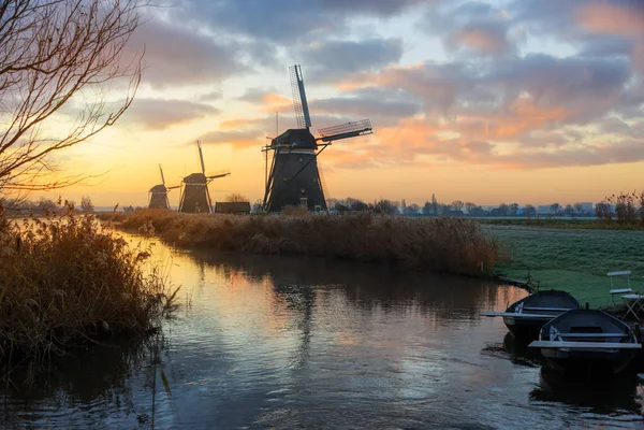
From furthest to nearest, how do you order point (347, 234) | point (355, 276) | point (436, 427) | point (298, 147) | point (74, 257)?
point (298, 147) > point (347, 234) > point (355, 276) > point (74, 257) > point (436, 427)

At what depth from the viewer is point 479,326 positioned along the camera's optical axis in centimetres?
1187

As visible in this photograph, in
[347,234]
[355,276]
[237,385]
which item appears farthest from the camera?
[347,234]

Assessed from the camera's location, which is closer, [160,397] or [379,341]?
[160,397]

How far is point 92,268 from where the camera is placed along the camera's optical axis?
31.4 ft

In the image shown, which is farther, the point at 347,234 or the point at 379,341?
the point at 347,234

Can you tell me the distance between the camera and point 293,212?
4147 centimetres

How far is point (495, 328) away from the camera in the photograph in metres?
11.7

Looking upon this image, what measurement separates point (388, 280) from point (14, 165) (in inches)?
594

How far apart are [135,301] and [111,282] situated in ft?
2.16

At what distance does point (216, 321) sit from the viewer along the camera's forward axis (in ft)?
39.0

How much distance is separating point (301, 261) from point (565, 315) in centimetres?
1786

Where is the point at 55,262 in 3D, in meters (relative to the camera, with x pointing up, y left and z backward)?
(-0.82, 4.57, -9.34)

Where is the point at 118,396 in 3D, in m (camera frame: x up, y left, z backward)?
(-2.43, 2.74, -7.32)

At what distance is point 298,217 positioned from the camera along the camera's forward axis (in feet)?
107

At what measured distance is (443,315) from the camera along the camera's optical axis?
509 inches

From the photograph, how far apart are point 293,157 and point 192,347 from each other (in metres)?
36.8

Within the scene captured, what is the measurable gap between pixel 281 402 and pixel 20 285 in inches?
180

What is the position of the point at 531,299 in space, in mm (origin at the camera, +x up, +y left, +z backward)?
(-1712, -4264, -11062)

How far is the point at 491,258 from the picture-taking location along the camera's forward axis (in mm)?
20422

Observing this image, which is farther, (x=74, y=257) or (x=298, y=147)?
(x=298, y=147)

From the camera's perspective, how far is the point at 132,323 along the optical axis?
33.1ft

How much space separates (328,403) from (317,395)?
34 centimetres
